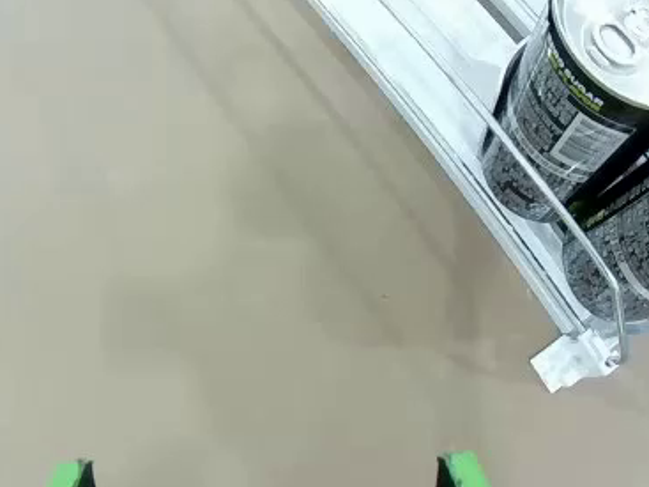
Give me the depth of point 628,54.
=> 152 millimetres from the camera.
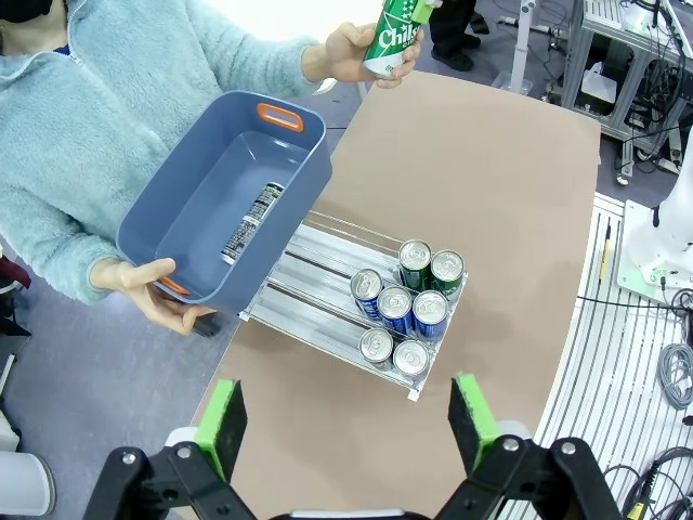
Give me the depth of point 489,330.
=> 663 millimetres from the camera.
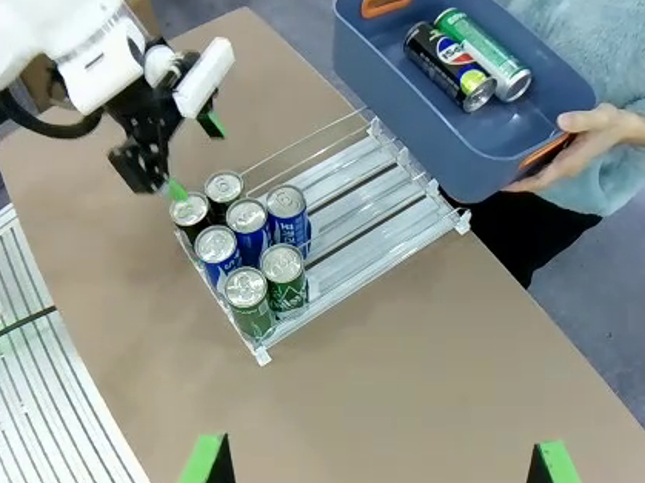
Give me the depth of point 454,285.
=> 792 millimetres from the camera.
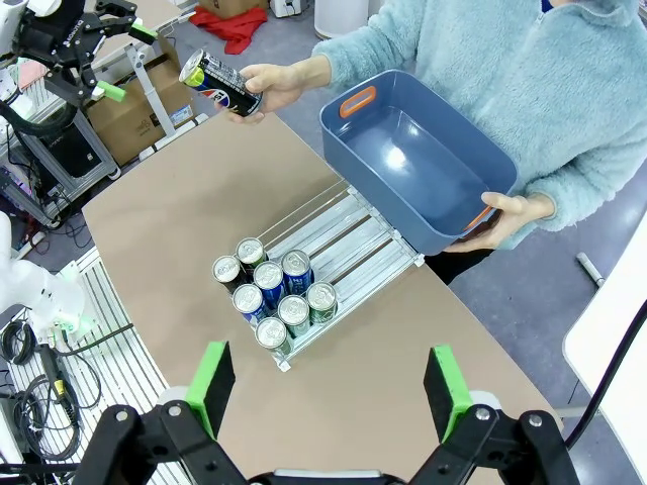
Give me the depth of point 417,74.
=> 640 millimetres from the camera.
